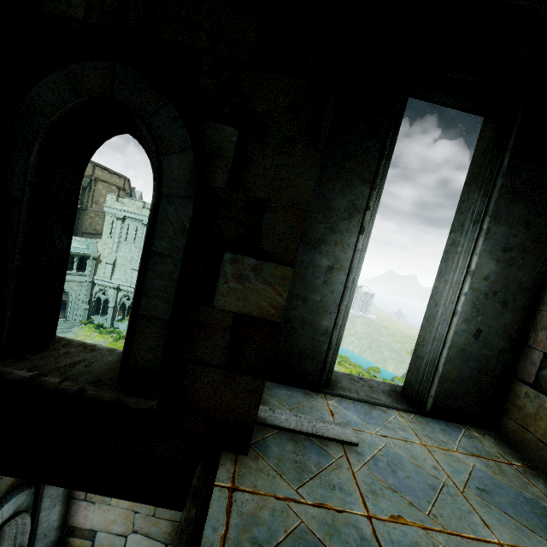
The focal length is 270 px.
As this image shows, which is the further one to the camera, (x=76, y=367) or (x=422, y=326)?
(x=422, y=326)

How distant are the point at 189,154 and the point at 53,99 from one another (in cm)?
93

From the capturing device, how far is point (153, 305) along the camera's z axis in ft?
6.32

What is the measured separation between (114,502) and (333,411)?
3405 millimetres

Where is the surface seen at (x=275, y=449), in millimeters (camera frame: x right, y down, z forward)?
(18, 1441, 2244)

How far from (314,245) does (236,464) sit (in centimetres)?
221

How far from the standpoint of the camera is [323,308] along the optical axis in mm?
3250

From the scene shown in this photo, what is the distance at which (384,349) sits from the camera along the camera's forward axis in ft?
237

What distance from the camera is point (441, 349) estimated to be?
3.37 metres

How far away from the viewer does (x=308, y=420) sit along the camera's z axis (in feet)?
8.85

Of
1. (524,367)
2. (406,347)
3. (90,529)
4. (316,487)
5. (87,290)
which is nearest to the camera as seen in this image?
(316,487)

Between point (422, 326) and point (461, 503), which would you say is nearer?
point (461, 503)

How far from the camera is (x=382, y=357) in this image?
70.1 meters

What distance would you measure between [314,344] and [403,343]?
3352 inches

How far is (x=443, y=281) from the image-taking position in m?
3.45

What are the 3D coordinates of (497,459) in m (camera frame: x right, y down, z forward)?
(2.34, 1.94, 2.86)

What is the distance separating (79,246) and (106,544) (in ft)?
121

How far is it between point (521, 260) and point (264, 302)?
326 cm

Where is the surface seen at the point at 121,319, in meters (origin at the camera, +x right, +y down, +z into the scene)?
(-21.06, 6.35, 37.97)

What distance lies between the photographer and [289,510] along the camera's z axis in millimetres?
1742

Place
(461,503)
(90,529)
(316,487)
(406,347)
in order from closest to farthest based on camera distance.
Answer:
(316,487) < (461,503) < (90,529) < (406,347)

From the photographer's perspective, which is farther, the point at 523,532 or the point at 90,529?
the point at 90,529

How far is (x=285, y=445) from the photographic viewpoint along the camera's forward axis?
2.31m
